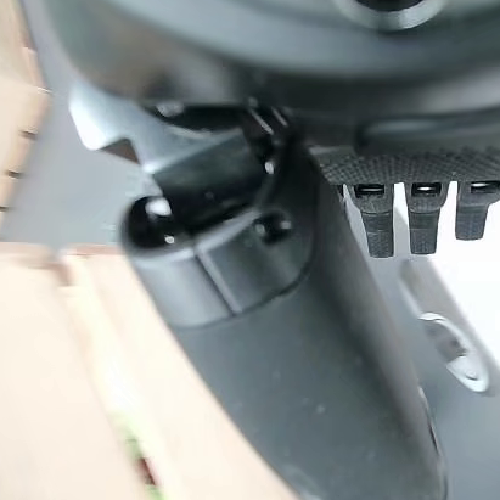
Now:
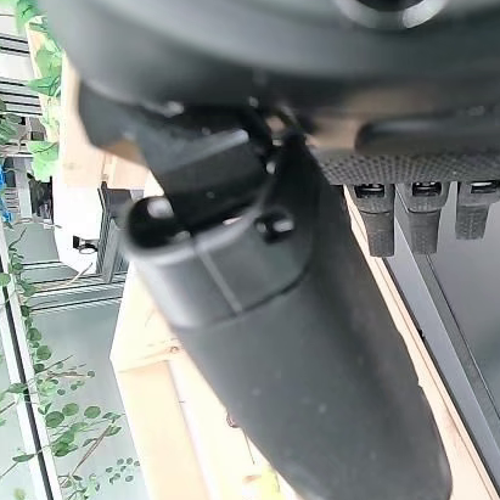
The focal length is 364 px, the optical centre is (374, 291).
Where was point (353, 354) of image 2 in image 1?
on the gripper
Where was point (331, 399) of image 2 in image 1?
on the gripper
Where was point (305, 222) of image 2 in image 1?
on the gripper
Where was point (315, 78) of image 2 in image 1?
on the gripper
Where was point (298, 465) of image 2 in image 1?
on the gripper
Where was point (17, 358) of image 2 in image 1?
out of view
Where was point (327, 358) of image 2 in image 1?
on the gripper
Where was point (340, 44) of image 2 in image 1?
on the gripper
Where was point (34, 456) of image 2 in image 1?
out of view
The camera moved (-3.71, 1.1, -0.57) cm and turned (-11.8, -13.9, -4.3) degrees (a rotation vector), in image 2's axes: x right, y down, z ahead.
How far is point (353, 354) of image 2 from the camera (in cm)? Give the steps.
In image 1: it moves with the camera, so can't triangulate
Estimated depth: about 6.9 cm
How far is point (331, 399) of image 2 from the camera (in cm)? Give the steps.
In image 1: it moves with the camera, so can't triangulate
Estimated depth: about 6.9 cm
